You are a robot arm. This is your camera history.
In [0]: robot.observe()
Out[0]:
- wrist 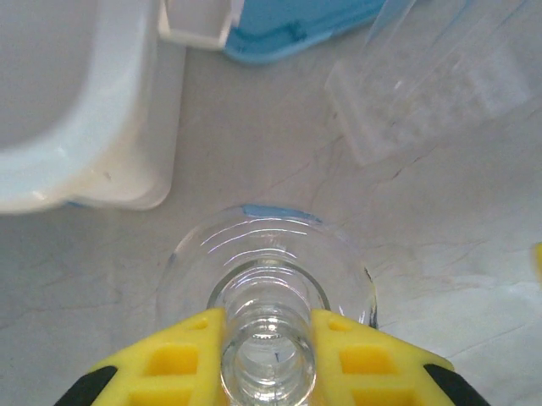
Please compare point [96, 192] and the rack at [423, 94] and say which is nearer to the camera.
Point [96, 192].
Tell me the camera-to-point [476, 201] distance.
0.269 m.
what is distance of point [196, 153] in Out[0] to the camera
0.258 m.
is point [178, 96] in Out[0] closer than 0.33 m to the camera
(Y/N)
Y.
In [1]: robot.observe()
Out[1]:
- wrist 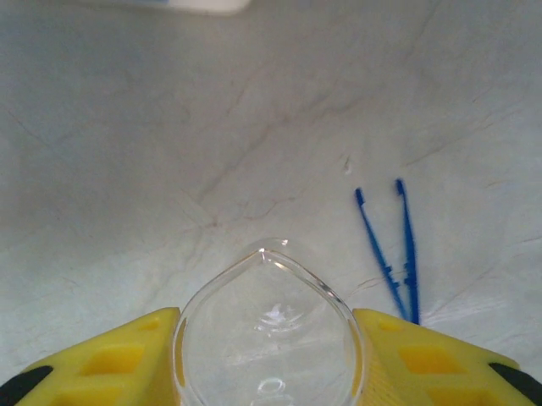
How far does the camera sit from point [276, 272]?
0.199 m.
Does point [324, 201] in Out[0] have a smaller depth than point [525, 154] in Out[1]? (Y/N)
N.
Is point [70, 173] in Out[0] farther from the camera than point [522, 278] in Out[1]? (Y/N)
N.
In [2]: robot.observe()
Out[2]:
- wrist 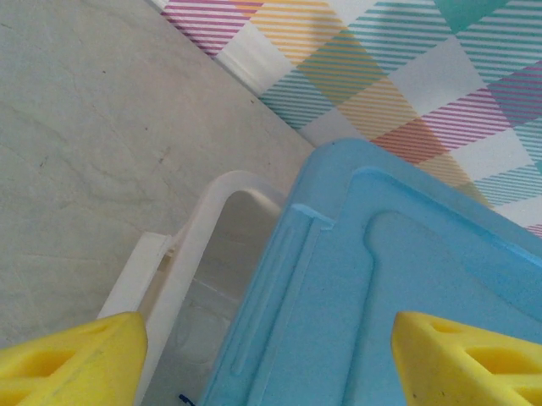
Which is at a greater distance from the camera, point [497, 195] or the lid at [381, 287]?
Point [497, 195].
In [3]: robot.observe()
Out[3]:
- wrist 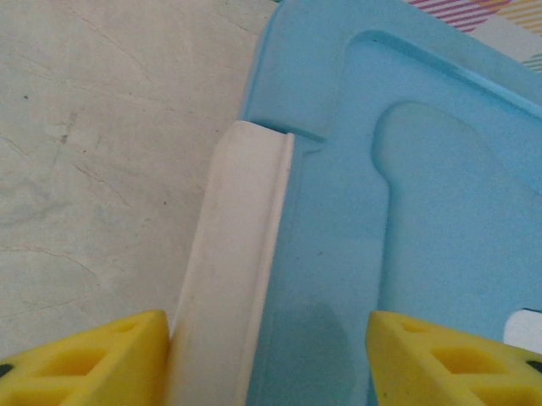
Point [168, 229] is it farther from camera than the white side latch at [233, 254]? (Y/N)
Y.
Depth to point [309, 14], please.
0.119 m.
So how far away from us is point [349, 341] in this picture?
0.098 m.
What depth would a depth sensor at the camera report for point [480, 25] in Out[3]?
0.336 m.
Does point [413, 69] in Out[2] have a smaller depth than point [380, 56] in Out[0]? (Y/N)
N.
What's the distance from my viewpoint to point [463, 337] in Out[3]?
0.072 m.
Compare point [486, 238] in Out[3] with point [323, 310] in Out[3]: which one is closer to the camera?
Point [323, 310] in Out[3].
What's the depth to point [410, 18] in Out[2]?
0.376 m.
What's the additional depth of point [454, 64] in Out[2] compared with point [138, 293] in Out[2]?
0.250 m.
